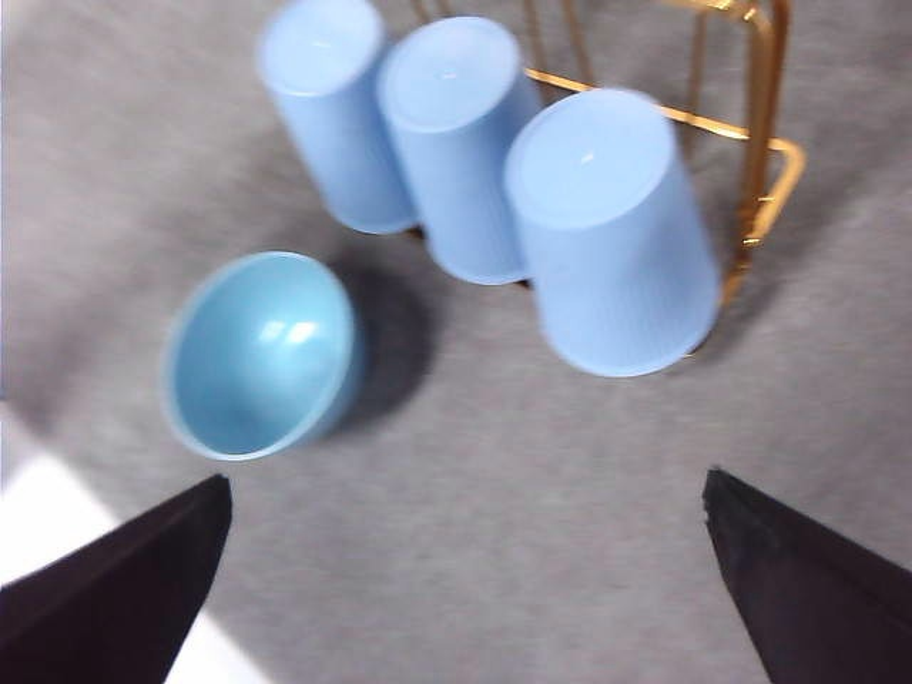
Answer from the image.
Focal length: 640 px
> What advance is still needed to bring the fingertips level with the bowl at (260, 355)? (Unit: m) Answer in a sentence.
Only counting the approach direction, the bowl at (260, 355) is forward of the fingertip plane by 0.273 metres.
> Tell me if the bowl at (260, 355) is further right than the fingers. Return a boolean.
False
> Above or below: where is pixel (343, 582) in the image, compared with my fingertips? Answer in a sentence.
Pixel (343, 582) appears below the fingertips in the image.
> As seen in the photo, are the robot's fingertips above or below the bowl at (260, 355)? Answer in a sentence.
The robot's fingertips appear below the bowl at (260, 355) in the photo.
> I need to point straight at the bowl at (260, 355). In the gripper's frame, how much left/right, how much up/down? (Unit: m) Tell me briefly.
Go 0.132 metres left and 0.085 metres down.
